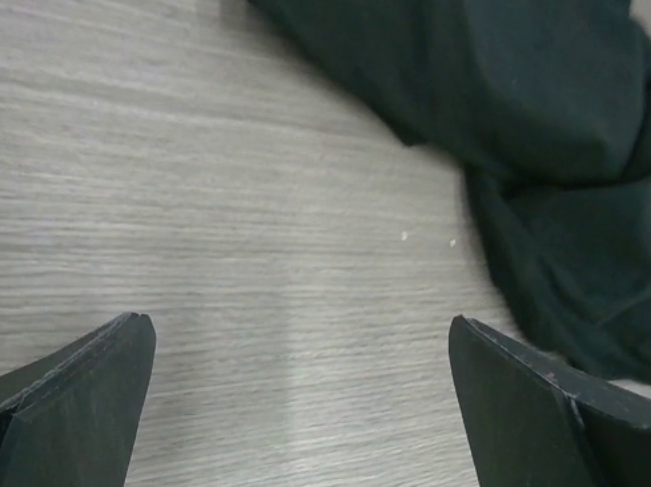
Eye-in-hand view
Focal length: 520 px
State whether the black cloth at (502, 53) appears left or right of the gripper.
=> right
What's the remaining forward stroke to the black cloth? I need it in cm. Roughly is fine. Number only.
=> 17
